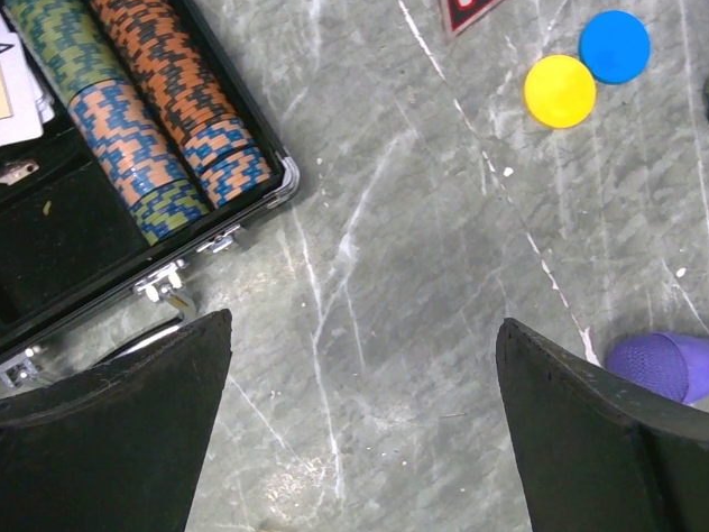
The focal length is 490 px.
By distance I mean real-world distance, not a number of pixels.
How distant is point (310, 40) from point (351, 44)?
28 mm

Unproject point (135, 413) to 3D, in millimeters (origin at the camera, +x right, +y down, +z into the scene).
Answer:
(-42, 28, 94)

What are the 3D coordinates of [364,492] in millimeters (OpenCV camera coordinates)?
(7, 151, 322)

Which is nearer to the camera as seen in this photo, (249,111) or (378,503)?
(249,111)

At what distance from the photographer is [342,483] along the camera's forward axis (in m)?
0.322

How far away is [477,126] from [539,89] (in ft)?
0.160

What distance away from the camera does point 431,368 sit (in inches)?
12.72

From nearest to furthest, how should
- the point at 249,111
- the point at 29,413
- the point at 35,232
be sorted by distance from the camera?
1. the point at 29,413
2. the point at 249,111
3. the point at 35,232

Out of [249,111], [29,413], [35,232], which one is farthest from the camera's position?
[35,232]

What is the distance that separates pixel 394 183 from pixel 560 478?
0.251m

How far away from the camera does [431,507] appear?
322 mm

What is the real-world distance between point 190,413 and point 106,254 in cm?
22.8

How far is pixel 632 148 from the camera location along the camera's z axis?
326 mm

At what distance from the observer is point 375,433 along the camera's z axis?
322 mm

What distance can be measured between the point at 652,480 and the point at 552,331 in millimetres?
281

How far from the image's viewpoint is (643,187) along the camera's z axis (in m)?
0.326

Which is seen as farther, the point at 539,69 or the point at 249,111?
the point at 539,69

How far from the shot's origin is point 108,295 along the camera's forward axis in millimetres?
281

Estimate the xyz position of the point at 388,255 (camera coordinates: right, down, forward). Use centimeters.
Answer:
(2.3, -0.7, 32.4)

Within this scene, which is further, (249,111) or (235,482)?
(235,482)

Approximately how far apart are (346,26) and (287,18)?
39 mm

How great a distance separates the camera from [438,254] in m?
0.324

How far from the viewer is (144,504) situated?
0.098m
